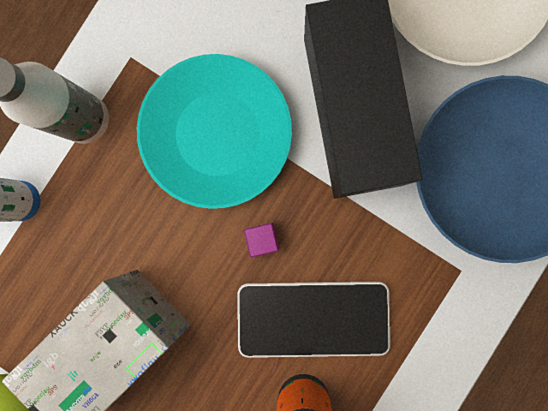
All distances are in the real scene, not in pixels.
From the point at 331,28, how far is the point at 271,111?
107 millimetres

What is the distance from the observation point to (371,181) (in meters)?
0.413

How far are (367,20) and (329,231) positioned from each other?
0.672 ft

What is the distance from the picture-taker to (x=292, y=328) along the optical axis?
0.491 metres

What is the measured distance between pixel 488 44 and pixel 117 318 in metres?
0.438

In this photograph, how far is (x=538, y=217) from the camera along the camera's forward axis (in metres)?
0.479

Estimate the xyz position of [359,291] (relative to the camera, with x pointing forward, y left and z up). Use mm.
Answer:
(489, -86, -87)

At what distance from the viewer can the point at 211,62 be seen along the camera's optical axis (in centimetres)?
48.7

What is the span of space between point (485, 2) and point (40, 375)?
0.547m

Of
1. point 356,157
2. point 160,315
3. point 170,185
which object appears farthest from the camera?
point 170,185

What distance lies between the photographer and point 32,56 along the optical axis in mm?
1216

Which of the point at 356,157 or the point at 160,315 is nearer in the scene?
the point at 356,157

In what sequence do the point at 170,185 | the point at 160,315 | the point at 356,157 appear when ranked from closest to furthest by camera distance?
the point at 356,157
the point at 160,315
the point at 170,185

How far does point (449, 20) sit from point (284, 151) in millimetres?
218

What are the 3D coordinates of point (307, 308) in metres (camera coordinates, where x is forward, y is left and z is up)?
(0.491, -0.034, -0.104)

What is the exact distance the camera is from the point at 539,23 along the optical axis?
46.2 cm

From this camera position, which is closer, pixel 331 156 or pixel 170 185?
pixel 331 156

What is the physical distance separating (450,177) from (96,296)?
35.4 centimetres

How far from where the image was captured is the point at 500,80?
1.495ft

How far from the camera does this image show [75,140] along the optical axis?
1.620 ft

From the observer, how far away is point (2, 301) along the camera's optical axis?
0.513m

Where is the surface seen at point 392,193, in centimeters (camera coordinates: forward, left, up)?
(49.8, -12.2, 1.3)
